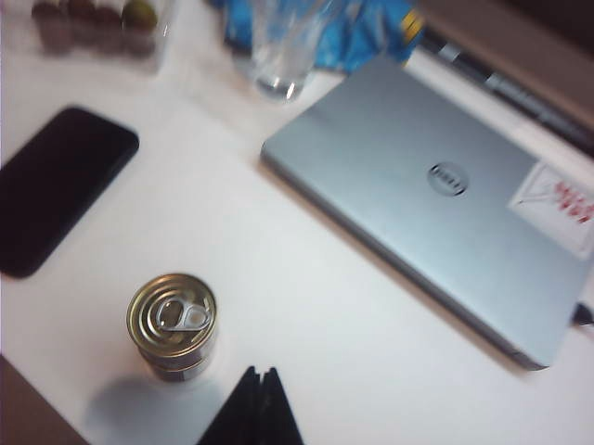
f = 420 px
How far does the camera sit from the surface at (275, 150)? (in centimeters) Tell me briefly.
The camera is 41.1 cm from the surface at (275, 150).
Could you estimate how far the surface at (339, 213) is from the camera? (in centimeters) Tell me briefly.
Estimated at 39.7 cm.
Depth reading at the surface at (399, 29)? (in centimeters) Tell me briefly.
That's 51.7 cm.
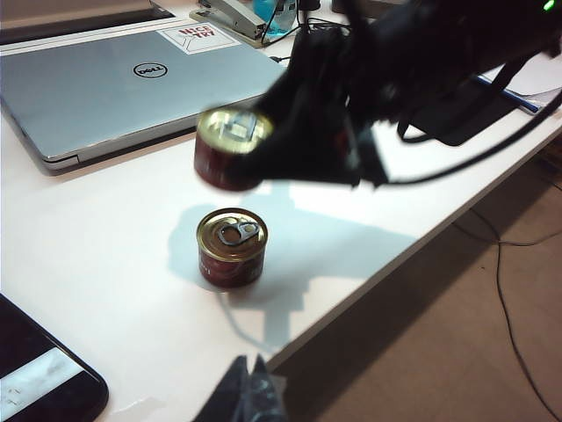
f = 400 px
How far does the camera sit from the surface at (195, 303)? (in centimeters) Tell me briefly.
The camera is 29.9 cm from the surface at (195, 303).
Could you estimate how far the surface at (289, 334) is from the camera? (in centimeters) Tell me briefly.
Estimated at 29.1 cm.
Depth reading at the surface at (144, 80)? (in centimeters) Tell me briefly.
That's 48.1 cm.
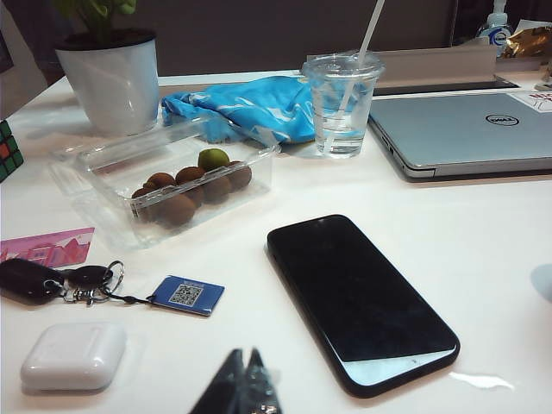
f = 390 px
How far does the camera sit from the surface at (208, 43)? (in centimeters) Tell me briefly.
The camera is 76.1 cm from the surface at (208, 43).
Could you estimate how far the surface at (180, 269) is from the camera? (in centimeters) Tell me briefly.
Estimated at 32.8 cm.
Depth reading at the surface at (227, 105)? (in centimeters) Tell me briefly.
That's 55.8 cm.
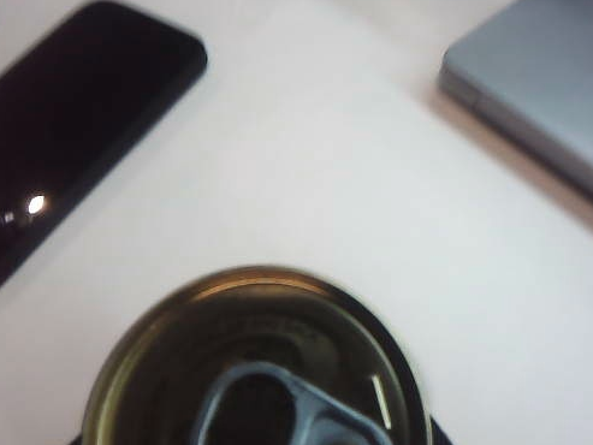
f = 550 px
How far does the camera sit from the surface at (432, 379)? (in centimeters) Tell me briefly.
The camera is 19.8 cm from the surface at (432, 379).
Could you estimate how far the surface at (172, 345) is from the camera? (in centimeters) Tell me briefly.
Estimated at 9.6 cm.
Depth reading at the surface at (52, 119)? (in centimeters) Tell me briefly.
That's 26.5 cm.
